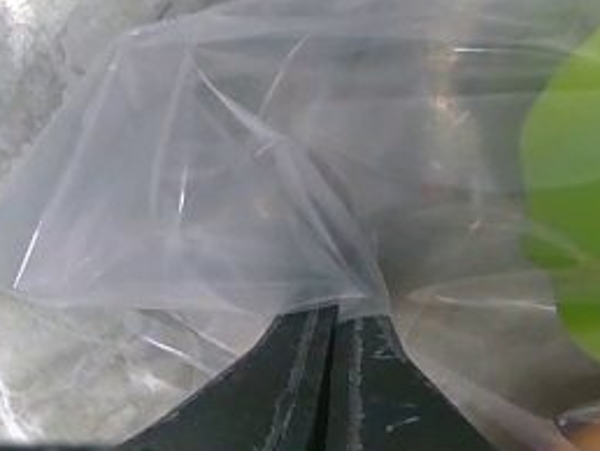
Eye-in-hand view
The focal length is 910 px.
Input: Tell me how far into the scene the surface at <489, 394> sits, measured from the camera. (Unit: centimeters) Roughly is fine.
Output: ~16cm
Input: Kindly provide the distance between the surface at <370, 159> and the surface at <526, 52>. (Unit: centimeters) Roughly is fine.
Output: ~3cm
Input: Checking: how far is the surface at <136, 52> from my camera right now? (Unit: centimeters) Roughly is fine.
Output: ~14cm
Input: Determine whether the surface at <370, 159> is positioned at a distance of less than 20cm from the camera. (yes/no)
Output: yes
